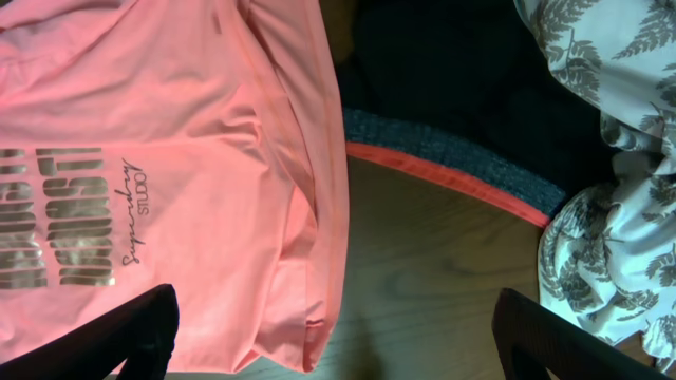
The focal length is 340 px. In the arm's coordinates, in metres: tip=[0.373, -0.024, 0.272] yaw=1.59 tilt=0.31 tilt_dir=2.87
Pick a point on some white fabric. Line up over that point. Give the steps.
White fabric: pixel (612, 95)
Going straight down, the gripper lands at: (312, 190)
Gap right in the image ≈ 0.231 m
Gap up in the image ≈ 0.086 m
Image right, in the arm's axes = (cos(yaw), sin(yaw)) = (cos(1.59), sin(1.59)) = (-0.019, 1.000)
Image up, in the arm's axes = (-sin(yaw), cos(yaw)) = (-1.000, -0.019)
Move = gap right * image right + gap up * image up = 0.231 * (-0.019, 1.000) + 0.086 * (-1.000, -0.019) = (-0.090, 0.229) m
New position = tip + move = (0.373, -0.024) + (-0.090, 0.229) = (0.283, 0.205) m
Distance to move = sqrt((-0.090)^2 + 0.229^2) = 0.246 m
Lined up to begin with (within 0.02 m)? 0.246 >= 0.02, so no
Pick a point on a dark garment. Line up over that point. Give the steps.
Dark garment: pixel (454, 63)
Going straight down, the gripper lands at: (312, 190)
Gap right in the image ≈ 0.140 m
Gap up in the image ≈ 0.126 m
Image right, in the arm's axes = (cos(yaw), sin(yaw)) = (cos(1.59), sin(1.59)) = (-0.019, 1.000)
Image up, in the arm's axes = (-sin(yaw), cos(yaw)) = (-1.000, -0.019)
Move = gap right * image right + gap up * image up = 0.140 * (-0.019, 1.000) + 0.126 * (-1.000, -0.019) = (-0.129, 0.138) m
New position = tip + move = (0.373, -0.024) + (-0.129, 0.138) = (0.244, 0.114) m
Distance to move = sqrt((-0.129)^2 + 0.138^2) = 0.189 m
Lined up to begin with (within 0.02 m)? 0.189 >= 0.02, so no
